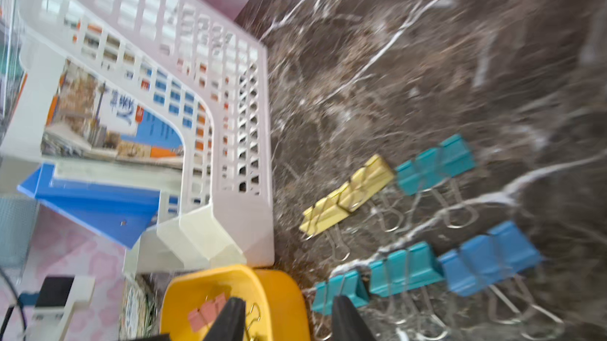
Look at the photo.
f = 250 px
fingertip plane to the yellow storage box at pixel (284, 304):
94 millimeters
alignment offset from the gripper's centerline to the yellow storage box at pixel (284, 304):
1 millimeter to the left, then 121 millimeters down
